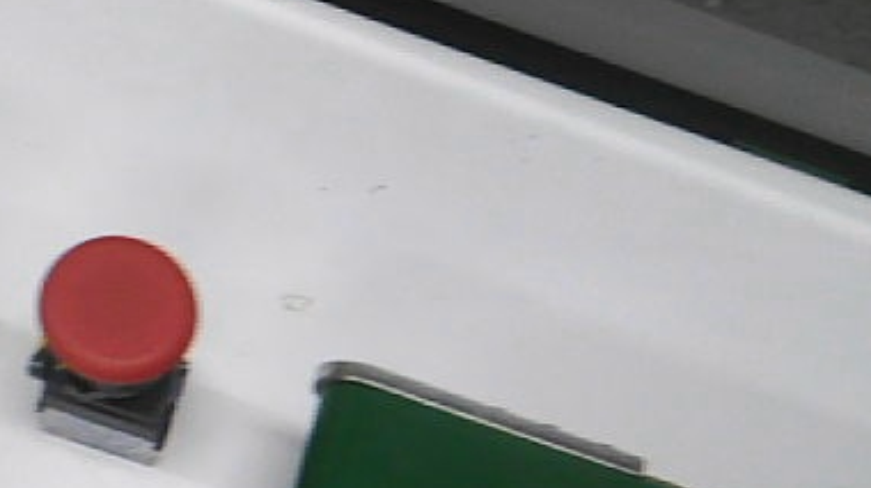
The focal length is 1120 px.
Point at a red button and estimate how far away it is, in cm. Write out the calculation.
Pixel: (118, 305)
Endpoints: (40, 310), (195, 310)
Size in the image = 195 - 40 = 155 px
Physical size ~ 3.6 cm
Distance = focal length * physical size / size in the image = 1120 * 3.6 / 155 = 26.0 cm
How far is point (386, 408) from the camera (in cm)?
27.1
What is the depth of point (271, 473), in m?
0.336
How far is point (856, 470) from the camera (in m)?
0.363
